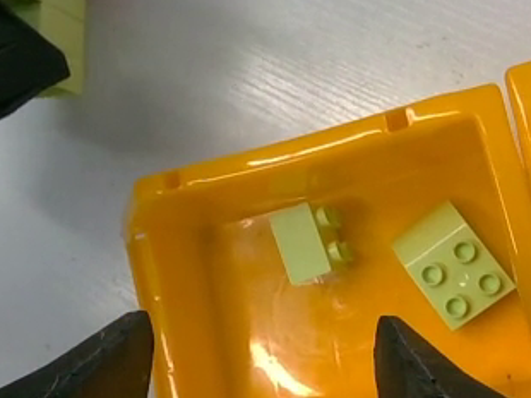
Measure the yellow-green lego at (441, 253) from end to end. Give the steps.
Physical size ~ 4.4 cm
Endpoints: (418, 224), (485, 309)
Size in the image = sqrt((485 - 418)**2 + (309 - 224)**2) = 108 px
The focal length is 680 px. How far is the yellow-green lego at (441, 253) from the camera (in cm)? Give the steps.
Depth = focal length * physical size / size in the image = 680 * 4.4 / 108 = 27.7 cm
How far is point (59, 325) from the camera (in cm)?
36.6
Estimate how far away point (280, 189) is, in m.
0.270
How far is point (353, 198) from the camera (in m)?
0.298
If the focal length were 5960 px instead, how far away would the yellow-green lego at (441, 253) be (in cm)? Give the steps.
Depth = focal length * physical size / size in the image = 5960 * 4.4 / 108 = 242.8 cm
